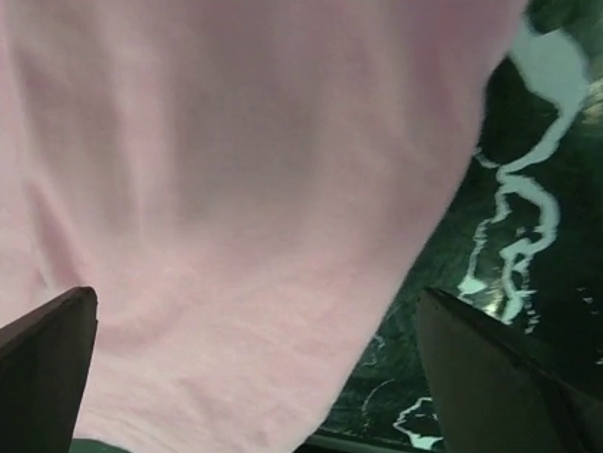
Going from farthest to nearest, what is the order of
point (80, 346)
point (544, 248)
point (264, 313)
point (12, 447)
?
point (264, 313) → point (544, 248) → point (80, 346) → point (12, 447)

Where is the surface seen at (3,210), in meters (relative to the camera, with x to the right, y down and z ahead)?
(-0.091, -0.005, 0.165)

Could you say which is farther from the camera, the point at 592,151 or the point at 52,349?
the point at 592,151

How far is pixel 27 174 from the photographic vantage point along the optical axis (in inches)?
6.00

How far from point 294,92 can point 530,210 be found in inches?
2.73

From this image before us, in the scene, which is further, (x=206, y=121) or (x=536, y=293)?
(x=536, y=293)

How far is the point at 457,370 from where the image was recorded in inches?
4.83

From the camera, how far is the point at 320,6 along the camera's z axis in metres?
0.117

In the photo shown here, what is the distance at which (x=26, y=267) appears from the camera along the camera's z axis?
180 mm

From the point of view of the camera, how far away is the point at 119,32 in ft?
0.410

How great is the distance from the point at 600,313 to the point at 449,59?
0.096m

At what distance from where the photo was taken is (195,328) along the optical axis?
0.191m

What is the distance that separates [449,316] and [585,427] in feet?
0.172

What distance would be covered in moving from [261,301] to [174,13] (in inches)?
3.59

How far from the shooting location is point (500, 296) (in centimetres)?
17.2

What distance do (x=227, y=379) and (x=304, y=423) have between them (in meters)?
0.035

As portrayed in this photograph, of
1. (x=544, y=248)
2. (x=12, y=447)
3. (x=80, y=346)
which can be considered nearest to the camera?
(x=12, y=447)

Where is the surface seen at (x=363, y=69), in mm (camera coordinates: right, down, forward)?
(13, -35, 126)

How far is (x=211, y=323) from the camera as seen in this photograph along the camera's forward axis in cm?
18.9

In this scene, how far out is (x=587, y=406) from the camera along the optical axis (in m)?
0.076

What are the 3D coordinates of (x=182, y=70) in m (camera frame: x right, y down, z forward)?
(-0.028, -0.036, 0.130)

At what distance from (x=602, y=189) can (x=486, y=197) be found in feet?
0.088

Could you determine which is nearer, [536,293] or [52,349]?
[52,349]
